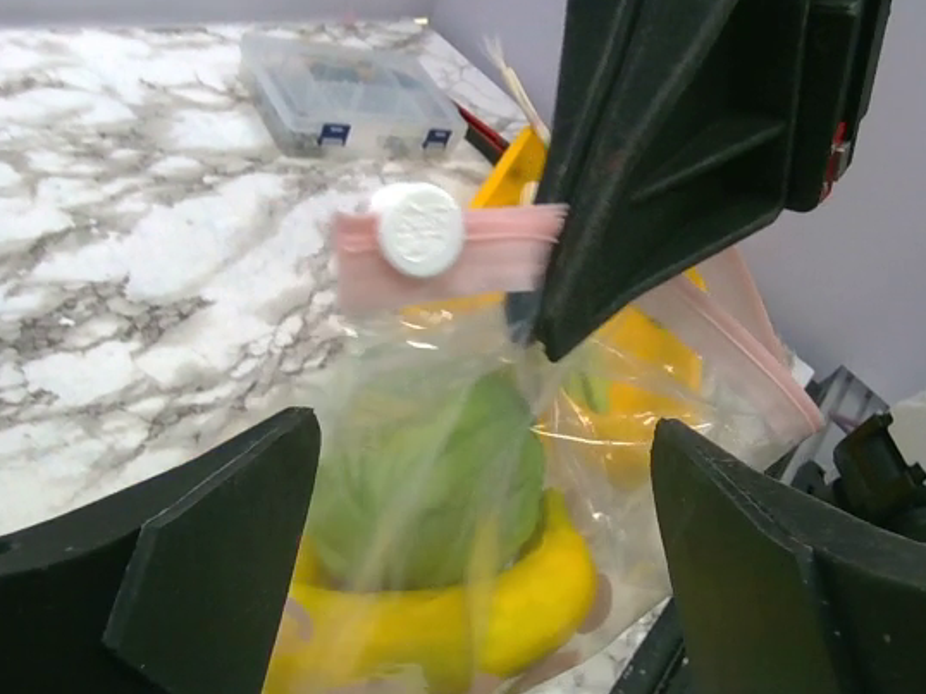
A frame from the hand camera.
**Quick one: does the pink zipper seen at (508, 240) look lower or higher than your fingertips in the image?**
higher

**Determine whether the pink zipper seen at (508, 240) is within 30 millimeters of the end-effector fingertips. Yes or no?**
no

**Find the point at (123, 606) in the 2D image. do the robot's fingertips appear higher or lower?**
higher

